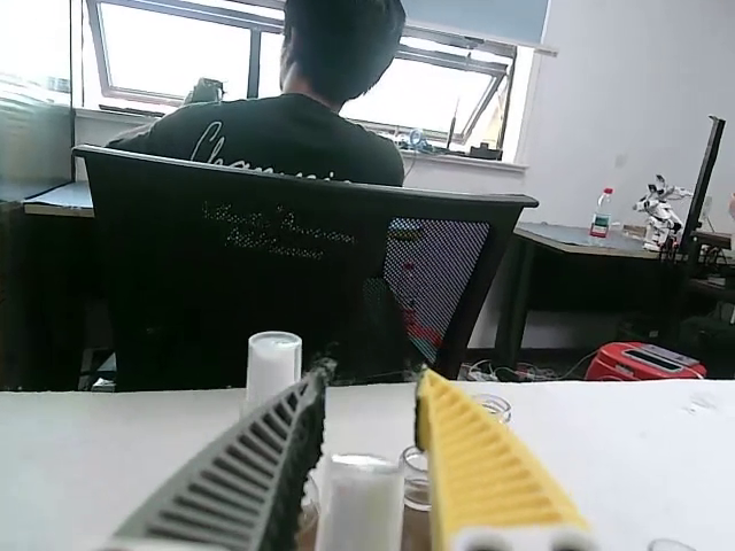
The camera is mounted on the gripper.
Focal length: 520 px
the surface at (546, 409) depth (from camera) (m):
0.45
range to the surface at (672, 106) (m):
2.45
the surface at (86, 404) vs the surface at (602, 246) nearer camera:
surface at (86, 404)
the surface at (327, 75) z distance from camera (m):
0.77
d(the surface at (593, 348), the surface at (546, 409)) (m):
2.28
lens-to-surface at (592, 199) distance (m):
2.49
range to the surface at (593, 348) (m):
2.51
